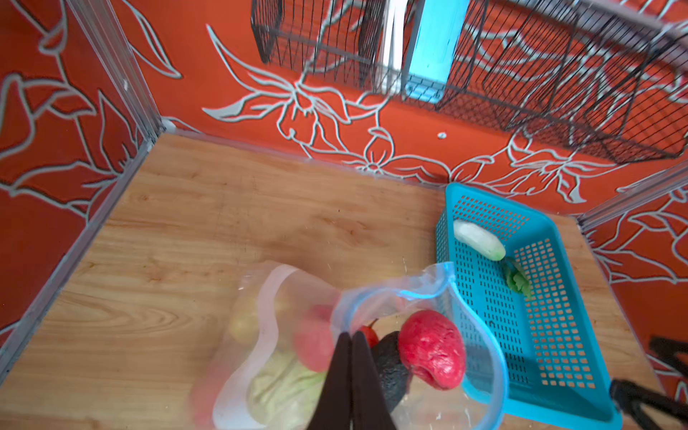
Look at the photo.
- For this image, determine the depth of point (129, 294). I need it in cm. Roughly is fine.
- 36 cm
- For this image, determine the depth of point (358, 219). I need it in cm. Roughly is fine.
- 53 cm
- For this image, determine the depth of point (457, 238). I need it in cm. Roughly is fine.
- 55 cm
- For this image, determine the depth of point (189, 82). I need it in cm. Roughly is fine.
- 47 cm
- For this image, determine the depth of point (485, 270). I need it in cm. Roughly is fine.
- 54 cm
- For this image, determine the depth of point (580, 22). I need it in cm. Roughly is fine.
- 33 cm
